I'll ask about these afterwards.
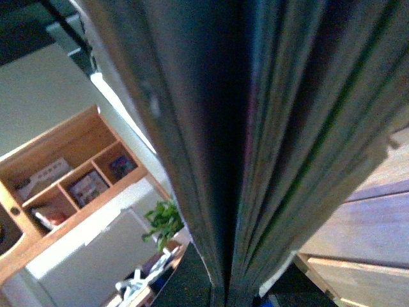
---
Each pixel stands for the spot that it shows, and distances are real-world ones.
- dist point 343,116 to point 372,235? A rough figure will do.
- Around 19 inches, point to point.
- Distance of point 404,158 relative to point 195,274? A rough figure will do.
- Around 17 inches, point to point.
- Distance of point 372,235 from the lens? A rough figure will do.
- About 17 inches.
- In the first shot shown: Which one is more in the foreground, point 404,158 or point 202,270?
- The nearer one is point 202,270.
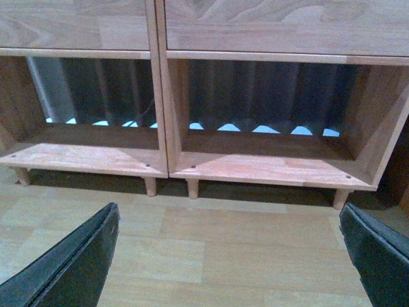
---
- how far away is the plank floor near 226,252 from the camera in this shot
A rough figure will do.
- The depth is 29 inches.
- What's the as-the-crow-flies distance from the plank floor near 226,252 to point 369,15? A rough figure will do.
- About 25 inches apart.
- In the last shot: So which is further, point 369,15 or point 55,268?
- point 369,15
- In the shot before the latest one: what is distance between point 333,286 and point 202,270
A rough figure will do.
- Roughly 30 inches.
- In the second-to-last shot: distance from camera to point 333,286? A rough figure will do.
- It's roughly 26 inches from the lens.
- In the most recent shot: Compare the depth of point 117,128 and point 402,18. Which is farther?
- Probably point 117,128.
